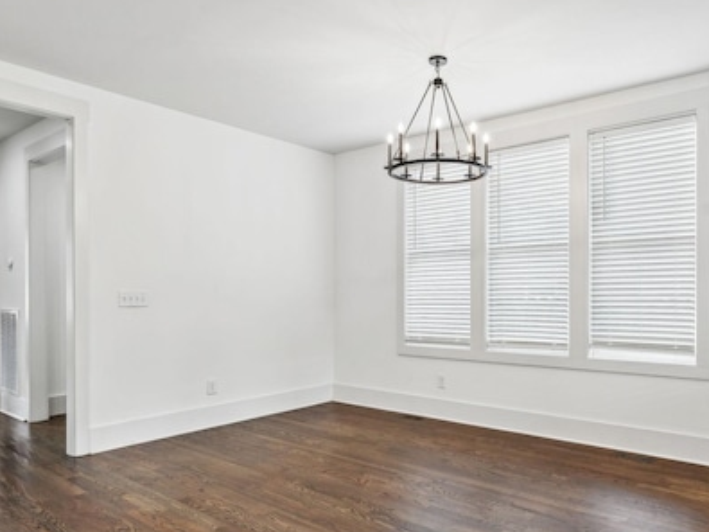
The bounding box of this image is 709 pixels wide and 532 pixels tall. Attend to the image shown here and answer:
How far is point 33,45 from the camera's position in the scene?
3.72 metres

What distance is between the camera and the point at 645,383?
3695mm

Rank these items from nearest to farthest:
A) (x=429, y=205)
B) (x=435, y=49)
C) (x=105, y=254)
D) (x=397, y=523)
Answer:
1. (x=397, y=523)
2. (x=435, y=49)
3. (x=105, y=254)
4. (x=429, y=205)

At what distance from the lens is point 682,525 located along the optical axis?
8.16ft

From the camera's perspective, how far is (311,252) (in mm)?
5897

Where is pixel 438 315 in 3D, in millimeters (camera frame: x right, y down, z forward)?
(807, 470, 5129)

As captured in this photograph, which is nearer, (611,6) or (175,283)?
(611,6)

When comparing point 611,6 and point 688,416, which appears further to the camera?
point 688,416

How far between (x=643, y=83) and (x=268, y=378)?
4.10m

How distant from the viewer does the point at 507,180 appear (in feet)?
15.4

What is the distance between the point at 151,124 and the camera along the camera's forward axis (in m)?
4.76

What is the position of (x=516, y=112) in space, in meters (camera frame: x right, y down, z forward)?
(1.37, -1.28, 4.59)

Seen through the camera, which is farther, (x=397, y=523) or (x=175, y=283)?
(x=175, y=283)

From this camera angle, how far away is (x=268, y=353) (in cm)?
548

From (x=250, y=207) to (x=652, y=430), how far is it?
3925mm

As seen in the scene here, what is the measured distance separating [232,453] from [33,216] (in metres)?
3.02

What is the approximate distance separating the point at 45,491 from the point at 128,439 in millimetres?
1003

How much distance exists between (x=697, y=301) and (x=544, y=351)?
1243 mm

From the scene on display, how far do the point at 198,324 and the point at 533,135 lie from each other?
3247 mm

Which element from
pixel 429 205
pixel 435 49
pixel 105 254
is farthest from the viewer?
pixel 429 205

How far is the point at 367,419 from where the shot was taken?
507cm

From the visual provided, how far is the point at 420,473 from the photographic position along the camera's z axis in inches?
137

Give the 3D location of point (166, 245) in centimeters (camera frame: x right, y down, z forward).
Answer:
(-151, -15, 479)
